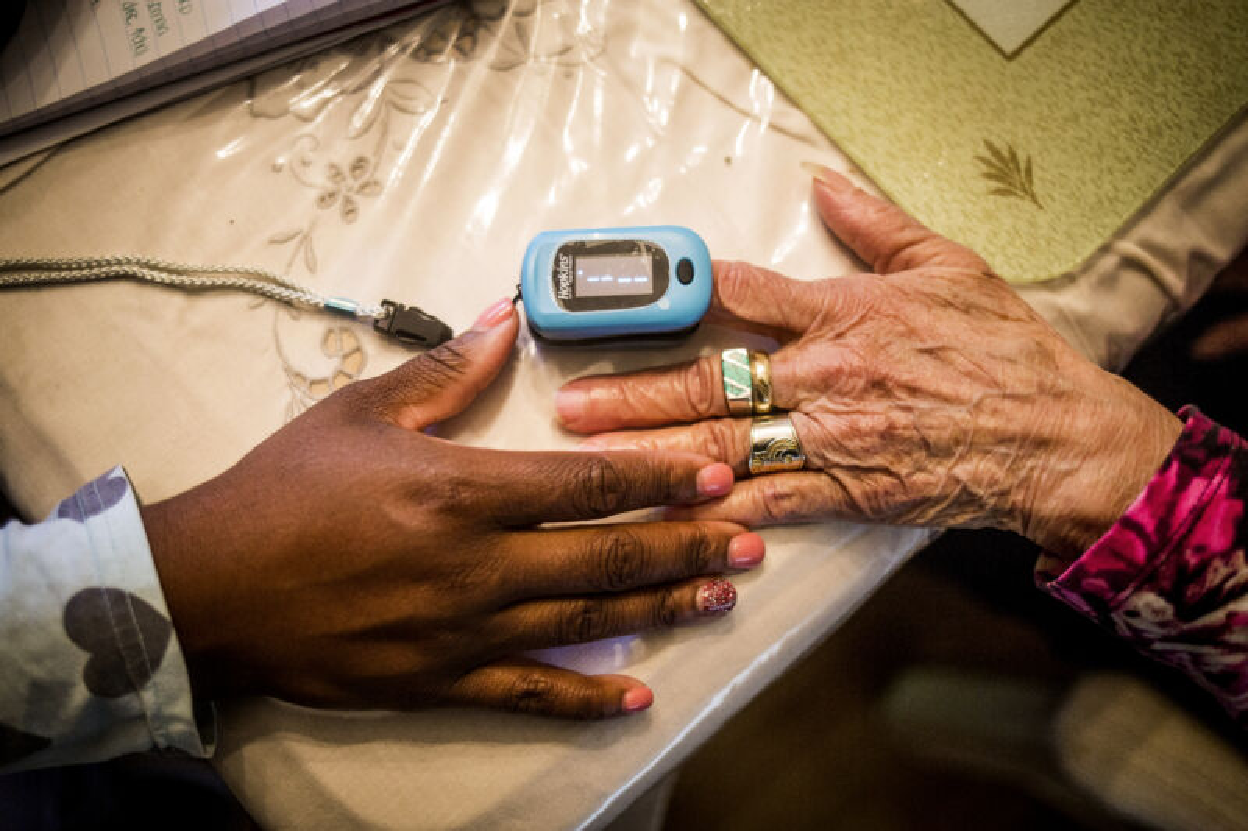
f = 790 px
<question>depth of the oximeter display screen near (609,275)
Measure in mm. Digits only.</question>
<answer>241</answer>
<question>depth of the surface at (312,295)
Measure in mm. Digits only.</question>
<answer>256</answer>
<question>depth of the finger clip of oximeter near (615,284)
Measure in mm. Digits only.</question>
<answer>240</answer>
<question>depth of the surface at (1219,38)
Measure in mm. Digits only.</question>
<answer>287</answer>
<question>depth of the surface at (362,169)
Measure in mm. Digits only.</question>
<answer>271</answer>
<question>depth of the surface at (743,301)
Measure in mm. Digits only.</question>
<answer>248</answer>
